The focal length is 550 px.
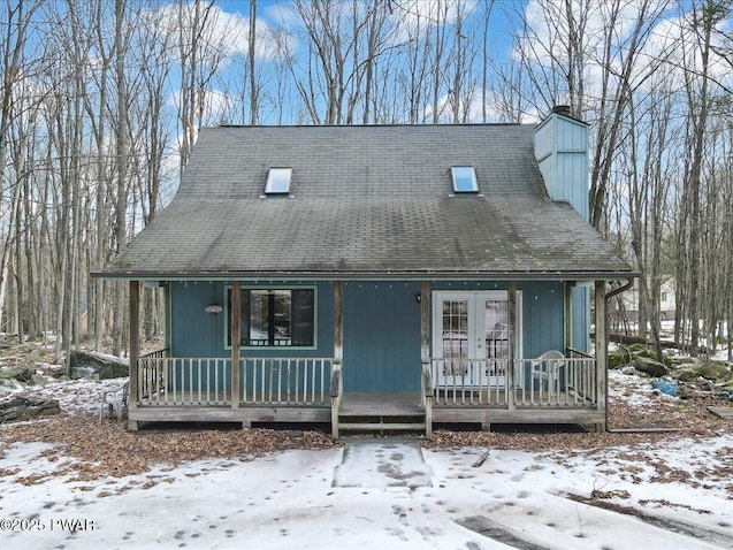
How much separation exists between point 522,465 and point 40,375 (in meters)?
11.7

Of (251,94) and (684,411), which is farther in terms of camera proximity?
(251,94)

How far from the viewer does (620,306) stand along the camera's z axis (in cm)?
2382

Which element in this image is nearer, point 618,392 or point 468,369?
point 468,369

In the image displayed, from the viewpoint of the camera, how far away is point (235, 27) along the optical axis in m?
22.4

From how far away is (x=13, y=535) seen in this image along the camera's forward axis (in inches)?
197

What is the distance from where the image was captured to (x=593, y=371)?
8.71 meters

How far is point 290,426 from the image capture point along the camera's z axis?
9.05 meters

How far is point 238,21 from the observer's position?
22417 mm

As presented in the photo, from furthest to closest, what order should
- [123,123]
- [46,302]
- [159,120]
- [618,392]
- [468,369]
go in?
[46,302] → [159,120] → [123,123] → [618,392] → [468,369]

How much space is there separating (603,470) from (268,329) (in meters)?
5.84

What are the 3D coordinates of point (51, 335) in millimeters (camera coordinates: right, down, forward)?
(-16010, 3069, 27983)

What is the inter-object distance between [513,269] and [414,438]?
2.92 meters

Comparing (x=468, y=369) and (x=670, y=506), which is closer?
(x=670, y=506)

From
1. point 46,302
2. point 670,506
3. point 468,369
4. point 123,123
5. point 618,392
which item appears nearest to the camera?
point 670,506

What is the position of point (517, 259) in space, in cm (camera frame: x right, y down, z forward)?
(235, -24, 860)

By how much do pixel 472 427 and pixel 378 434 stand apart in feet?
5.24

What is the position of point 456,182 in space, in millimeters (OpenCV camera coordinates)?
(1860, -1919, 11432)

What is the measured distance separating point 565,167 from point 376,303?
15.4 ft

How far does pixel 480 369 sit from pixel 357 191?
4601mm

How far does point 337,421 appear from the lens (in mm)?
8265

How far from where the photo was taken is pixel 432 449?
25.1ft

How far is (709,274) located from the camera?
2209cm
